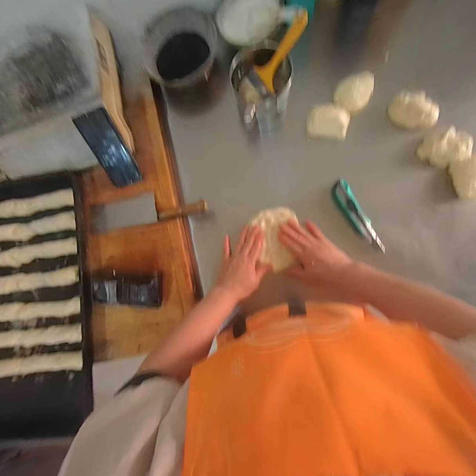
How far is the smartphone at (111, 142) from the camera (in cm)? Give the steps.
Edges: (87, 111), (130, 185)
Actual size across the line of sight ~ 19.4 cm
Size in pixels = sqrt((130 - 87)**2 + (185 - 111)**2) = 86 px
Focal length ~ 230 px
Depth = focal length * actual size / size in pixels = 230 * 19.4 / 86 = 51.9 cm
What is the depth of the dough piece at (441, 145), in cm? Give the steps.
Edges: (418, 159), (470, 135)
Actual size across the line of sight ~ 12.0 cm
Size in pixels = sqrt((470 - 418)**2 + (159 - 135)**2) = 57 px
Depth = focal length * actual size / size in pixels = 230 * 12.0 / 57 = 48.4 cm
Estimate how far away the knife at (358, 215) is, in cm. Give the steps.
Edges: (339, 178), (383, 253)
Actual size across the line of sight ~ 19.1 cm
Size in pixels = sqrt((383 - 339)**2 + (253 - 178)**2) = 87 px
Depth = focal length * actual size / size in pixels = 230 * 19.1 / 87 = 50.5 cm
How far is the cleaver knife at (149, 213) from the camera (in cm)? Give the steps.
Edges: (92, 224), (206, 202)
Actual size across the line of sight ~ 27.3 cm
Size in pixels = sqrt((206 - 92)**2 + (224 - 202)**2) = 116 px
Depth = focal length * actual size / size in pixels = 230 * 27.3 / 116 = 54.1 cm
